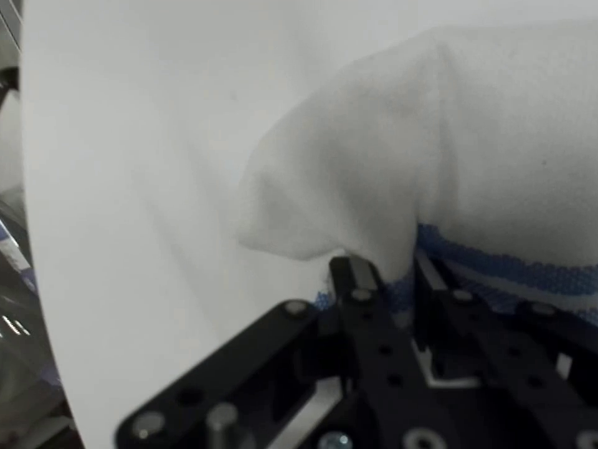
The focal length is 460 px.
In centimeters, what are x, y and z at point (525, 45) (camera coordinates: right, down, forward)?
(6.8, -5.3, 13.7)

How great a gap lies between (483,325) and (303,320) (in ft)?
0.150

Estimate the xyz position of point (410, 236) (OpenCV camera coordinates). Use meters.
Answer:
(0.038, 0.004, 0.155)

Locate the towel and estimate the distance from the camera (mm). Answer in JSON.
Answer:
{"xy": [529, 131], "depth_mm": 138}

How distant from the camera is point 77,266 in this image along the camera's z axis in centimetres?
28.9

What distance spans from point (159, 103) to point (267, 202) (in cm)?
9.2

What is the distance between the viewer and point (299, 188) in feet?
0.511

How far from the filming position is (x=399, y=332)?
0.105m

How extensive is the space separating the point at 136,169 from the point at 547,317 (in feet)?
0.650

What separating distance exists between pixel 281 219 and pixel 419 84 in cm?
6.5

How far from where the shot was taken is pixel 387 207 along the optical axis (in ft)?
0.502

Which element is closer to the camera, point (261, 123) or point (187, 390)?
point (187, 390)

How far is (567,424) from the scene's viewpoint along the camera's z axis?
0.076 metres

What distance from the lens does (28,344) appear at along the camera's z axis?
0.501 metres

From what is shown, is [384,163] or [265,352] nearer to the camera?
[265,352]

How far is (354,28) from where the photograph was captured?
166 millimetres

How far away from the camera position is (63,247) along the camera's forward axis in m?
0.289

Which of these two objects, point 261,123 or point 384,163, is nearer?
point 384,163
